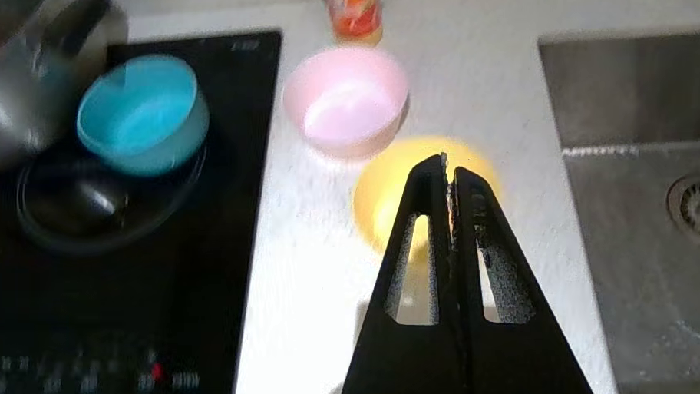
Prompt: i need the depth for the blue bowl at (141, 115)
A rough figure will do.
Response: About 53cm.

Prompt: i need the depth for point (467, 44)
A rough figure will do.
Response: About 52cm.

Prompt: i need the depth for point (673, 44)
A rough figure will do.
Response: About 52cm.

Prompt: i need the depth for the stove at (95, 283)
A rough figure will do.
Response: About 45cm.

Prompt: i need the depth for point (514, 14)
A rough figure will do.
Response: About 52cm.

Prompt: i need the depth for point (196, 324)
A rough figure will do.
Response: About 42cm.

